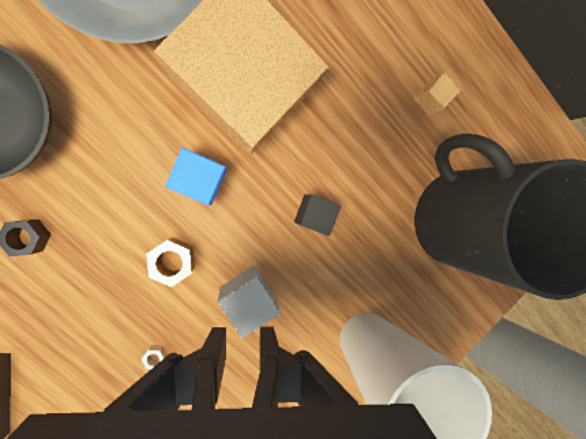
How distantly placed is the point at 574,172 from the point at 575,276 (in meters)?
0.071

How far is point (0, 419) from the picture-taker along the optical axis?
19.9 cm

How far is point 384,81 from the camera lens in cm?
24.5

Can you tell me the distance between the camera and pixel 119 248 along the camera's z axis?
21.3 centimetres

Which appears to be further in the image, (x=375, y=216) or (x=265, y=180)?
(x=375, y=216)

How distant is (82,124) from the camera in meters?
0.199

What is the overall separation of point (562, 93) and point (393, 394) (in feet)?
1.750

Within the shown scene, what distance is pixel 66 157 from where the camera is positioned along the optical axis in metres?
0.199

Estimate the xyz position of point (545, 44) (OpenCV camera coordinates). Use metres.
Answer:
(0.353, -0.248, 0.409)

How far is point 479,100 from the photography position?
0.264m

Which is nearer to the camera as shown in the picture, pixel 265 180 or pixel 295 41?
pixel 295 41

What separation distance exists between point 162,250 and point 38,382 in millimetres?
154

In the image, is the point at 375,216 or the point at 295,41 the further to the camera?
the point at 375,216

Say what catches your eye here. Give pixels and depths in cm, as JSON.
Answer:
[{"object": "cup", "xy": [434, 393], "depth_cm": 21.3}, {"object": "nut", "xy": [162, 270], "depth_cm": 21.3}, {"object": "box", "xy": [241, 62], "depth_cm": 17.9}, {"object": "cube", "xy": [248, 301], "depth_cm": 20.4}, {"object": "block", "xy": [316, 214], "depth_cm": 21.7}]

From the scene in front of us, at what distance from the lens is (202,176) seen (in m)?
0.193

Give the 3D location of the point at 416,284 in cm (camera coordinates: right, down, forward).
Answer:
(11.4, 6.0, 26.9)

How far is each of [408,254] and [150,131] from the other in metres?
0.250

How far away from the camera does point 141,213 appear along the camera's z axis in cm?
21.4
